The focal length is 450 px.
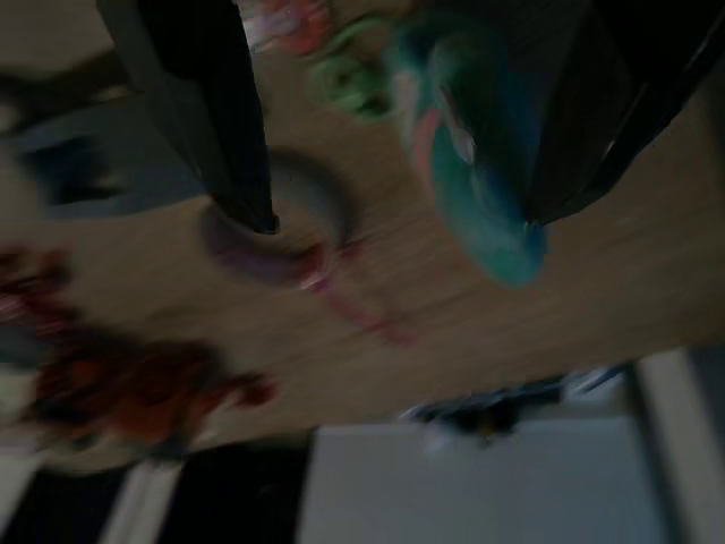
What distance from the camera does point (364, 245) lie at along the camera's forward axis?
0.919ft

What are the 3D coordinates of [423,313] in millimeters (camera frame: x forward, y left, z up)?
(339, -47, -26)

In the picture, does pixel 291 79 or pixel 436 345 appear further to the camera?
pixel 436 345

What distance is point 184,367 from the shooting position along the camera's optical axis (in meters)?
0.425

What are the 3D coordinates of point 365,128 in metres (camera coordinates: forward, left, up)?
(0.211, -0.002, 0.071)

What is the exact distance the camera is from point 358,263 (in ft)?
0.971

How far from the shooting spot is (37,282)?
34.2 centimetres

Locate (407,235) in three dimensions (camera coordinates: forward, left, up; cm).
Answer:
(27.0, -2.8, 2.6)

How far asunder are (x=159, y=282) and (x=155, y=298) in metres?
0.025

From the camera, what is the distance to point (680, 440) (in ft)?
1.315

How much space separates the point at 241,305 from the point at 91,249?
0.366 ft

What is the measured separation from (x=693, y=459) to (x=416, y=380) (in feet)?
0.817

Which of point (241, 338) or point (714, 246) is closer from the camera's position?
point (714, 246)

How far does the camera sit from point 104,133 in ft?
0.583

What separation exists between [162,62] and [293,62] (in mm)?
141

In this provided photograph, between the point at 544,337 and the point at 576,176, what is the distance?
30.0 cm

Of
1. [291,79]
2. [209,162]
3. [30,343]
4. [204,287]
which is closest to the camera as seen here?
[209,162]

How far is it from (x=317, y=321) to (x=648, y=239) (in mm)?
236

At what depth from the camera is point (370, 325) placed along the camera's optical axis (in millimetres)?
360

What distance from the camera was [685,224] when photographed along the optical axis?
25.3 centimetres

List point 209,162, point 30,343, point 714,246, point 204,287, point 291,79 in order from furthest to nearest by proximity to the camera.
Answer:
point 30,343 > point 204,287 > point 714,246 > point 291,79 > point 209,162

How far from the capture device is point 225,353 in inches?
16.67

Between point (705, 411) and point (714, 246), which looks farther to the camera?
point (705, 411)
